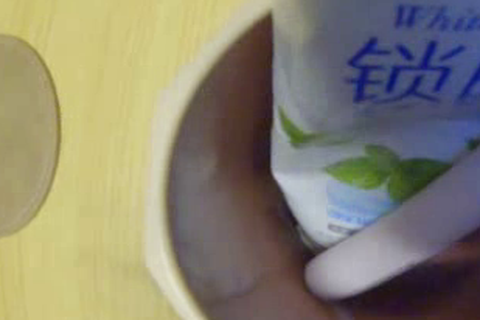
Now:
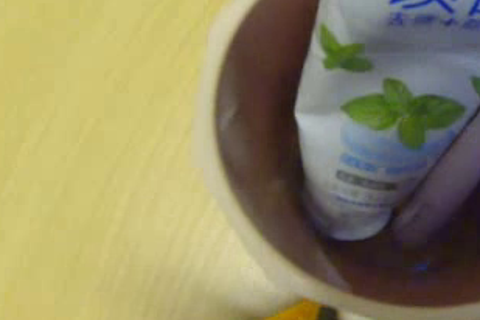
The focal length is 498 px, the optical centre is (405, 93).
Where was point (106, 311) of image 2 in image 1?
out of view
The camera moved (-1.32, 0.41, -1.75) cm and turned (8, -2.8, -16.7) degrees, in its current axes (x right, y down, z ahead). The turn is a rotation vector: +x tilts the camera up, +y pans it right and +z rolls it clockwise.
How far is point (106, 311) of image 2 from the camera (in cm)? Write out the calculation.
Same point in image 1: out of view, so can't triangulate
Estimated depth ≈ 15.1 cm
